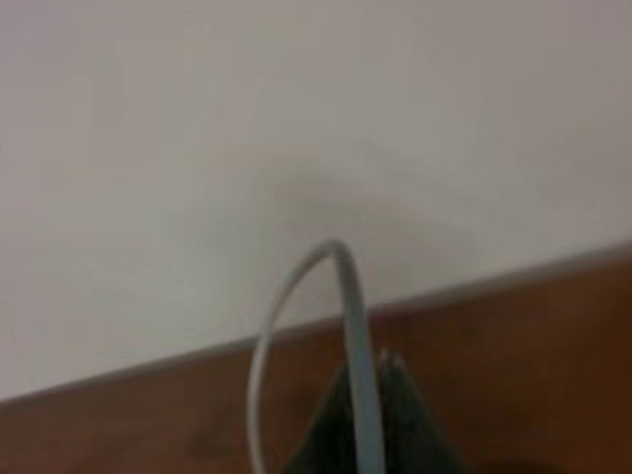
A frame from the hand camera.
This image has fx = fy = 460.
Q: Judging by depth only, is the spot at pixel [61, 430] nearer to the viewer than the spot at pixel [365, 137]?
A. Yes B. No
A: B. No
